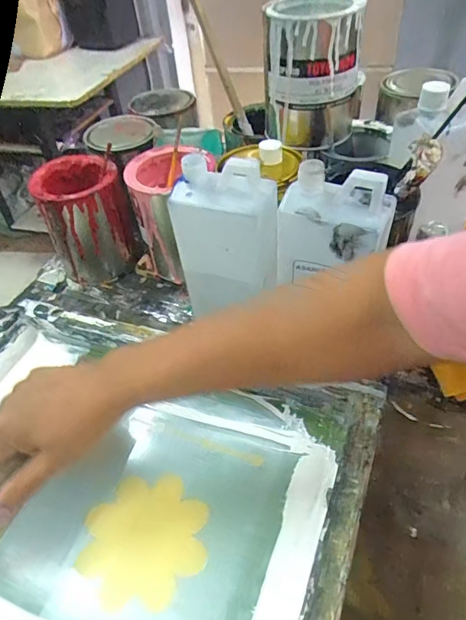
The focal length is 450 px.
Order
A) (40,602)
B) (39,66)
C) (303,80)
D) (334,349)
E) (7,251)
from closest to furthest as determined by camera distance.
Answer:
(334,349), (40,602), (303,80), (39,66), (7,251)

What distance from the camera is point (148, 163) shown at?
0.559 m

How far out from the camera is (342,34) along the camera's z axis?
44.9 cm

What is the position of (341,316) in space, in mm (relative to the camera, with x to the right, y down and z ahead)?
(74, 4, 304)

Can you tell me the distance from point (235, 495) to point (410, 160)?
367 mm

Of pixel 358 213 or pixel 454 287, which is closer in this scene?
pixel 454 287

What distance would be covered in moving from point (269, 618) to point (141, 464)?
0.170 metres

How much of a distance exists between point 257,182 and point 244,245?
6.0 centimetres

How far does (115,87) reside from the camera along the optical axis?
167.9 cm

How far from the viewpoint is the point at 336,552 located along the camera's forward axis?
0.332 m

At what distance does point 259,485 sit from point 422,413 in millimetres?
189

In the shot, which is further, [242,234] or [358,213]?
[242,234]

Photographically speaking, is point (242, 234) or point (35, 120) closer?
point (242, 234)

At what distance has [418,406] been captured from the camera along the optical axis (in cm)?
46.7

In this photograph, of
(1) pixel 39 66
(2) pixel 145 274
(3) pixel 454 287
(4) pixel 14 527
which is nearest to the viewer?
(3) pixel 454 287

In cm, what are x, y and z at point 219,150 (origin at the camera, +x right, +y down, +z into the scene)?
(-1.8, -22.3, 62.1)

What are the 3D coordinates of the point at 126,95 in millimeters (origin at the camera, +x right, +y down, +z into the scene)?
(-415, -839, 1740)

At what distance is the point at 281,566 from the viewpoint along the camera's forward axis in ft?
1.194

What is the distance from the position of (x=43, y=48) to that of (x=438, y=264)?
5.608 feet

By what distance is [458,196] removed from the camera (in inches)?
20.72

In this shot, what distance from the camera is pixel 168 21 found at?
1.799 m

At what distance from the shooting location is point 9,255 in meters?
1.910

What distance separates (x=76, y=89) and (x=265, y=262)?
1341 mm
